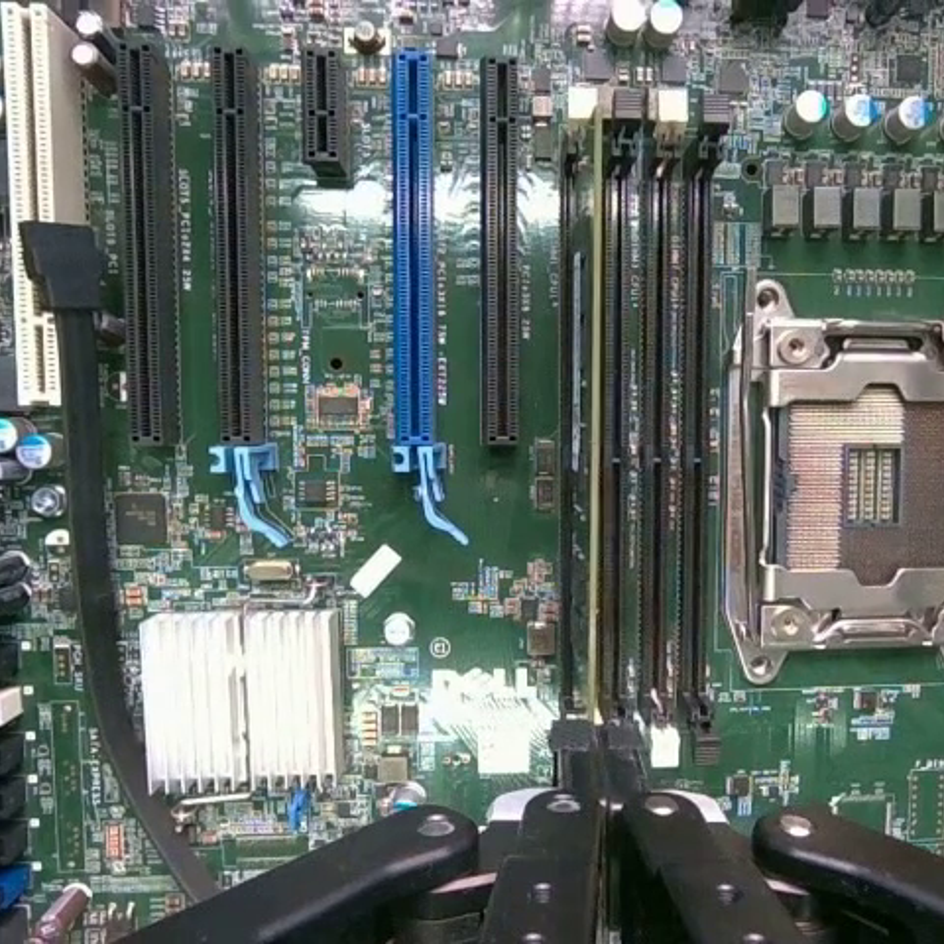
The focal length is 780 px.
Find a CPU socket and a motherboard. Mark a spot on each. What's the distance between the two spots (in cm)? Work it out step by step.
CPU socket: pixel (866, 427), depth ≈ 19.7 cm
Motherboard: pixel (551, 364), depth ≈ 19.2 cm
Gap in the image plane ≈ 8.2 cm
Depth gap = 19.7 - 19.2 = 0.5 cm
Distance = √(gap in the image plane² + depth gap²) = √(8.2² + 0.5²) = 8.2 cm
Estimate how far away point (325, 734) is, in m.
0.19
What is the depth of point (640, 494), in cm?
19.4
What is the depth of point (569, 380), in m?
0.19
